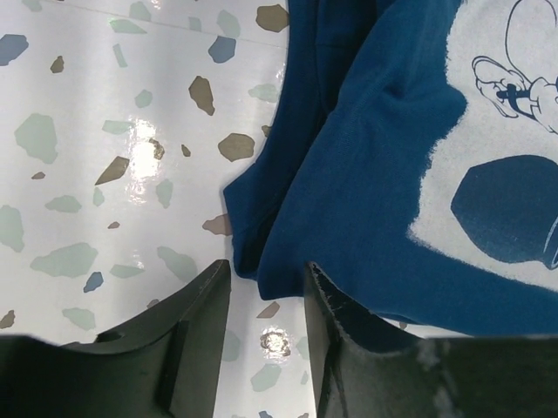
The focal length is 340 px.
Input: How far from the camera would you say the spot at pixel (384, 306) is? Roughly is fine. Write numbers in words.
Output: Eighteen centimetres.
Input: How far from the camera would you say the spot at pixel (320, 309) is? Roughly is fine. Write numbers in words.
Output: Nine centimetres.
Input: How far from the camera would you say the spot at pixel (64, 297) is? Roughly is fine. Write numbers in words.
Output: Sixteen centimetres.
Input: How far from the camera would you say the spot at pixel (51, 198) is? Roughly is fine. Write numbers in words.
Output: Fifteen centimetres.
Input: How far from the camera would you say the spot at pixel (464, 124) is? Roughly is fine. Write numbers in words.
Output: Sixteen centimetres.
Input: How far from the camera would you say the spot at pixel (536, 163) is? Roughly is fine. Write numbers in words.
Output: Eighteen centimetres.
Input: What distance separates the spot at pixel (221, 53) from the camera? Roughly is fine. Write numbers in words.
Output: Seventeen centimetres.
